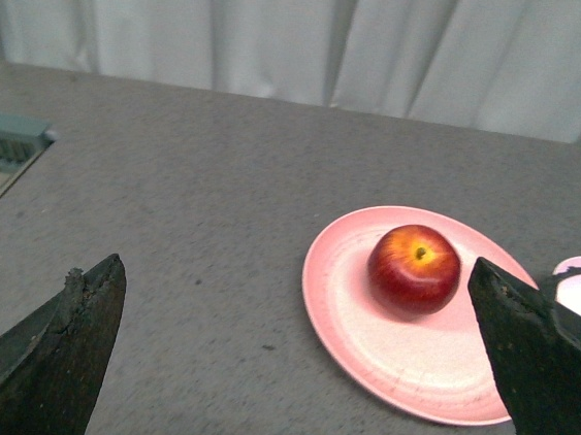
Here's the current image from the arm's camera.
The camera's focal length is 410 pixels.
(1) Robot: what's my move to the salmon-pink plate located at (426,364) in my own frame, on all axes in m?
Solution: right: 0.138, down: 0.235, forward: 0.153
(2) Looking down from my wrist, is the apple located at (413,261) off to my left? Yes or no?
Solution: no
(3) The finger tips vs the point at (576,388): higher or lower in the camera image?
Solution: higher
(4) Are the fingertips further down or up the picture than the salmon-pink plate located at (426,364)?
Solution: up
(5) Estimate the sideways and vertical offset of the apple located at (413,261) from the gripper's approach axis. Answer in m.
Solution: right: 0.124, down: 0.155
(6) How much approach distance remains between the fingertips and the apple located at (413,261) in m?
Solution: 0.195
